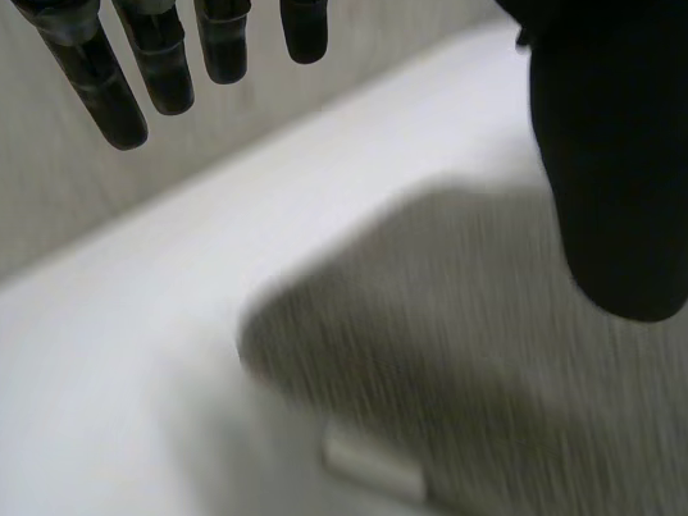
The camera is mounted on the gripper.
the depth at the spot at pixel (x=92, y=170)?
22.6 in
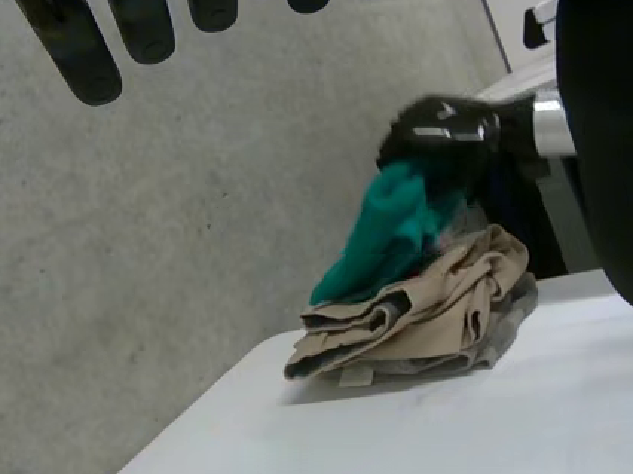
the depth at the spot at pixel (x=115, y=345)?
30.1 in
